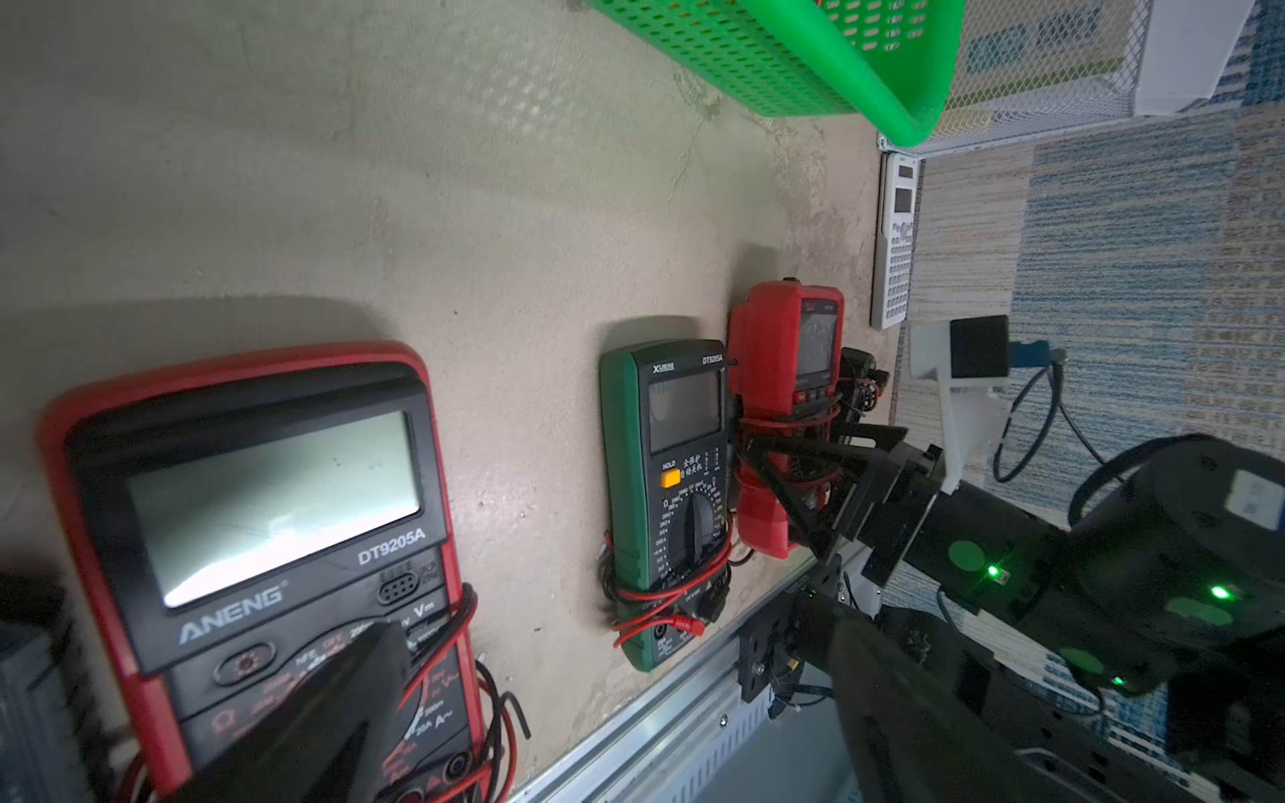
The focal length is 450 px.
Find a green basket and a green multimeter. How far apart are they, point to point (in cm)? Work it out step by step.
Green basket: pixel (805, 35), depth ≈ 15.2 cm
Green multimeter: pixel (666, 411), depth ≈ 23.4 cm
Offset in the image plane ≈ 12.9 cm
Depth offset = 23.4 - 15.2 = 8.2 cm
Straight-line distance = sqrt(offset in the image plane^2 + depth offset^2) = sqrt(12.9^2 + 8.2^2) = 15.3 cm
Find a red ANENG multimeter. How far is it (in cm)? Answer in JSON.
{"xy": [247, 480], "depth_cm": 11.5}
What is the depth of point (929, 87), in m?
0.256
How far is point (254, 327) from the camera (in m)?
0.137
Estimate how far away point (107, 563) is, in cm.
10.0
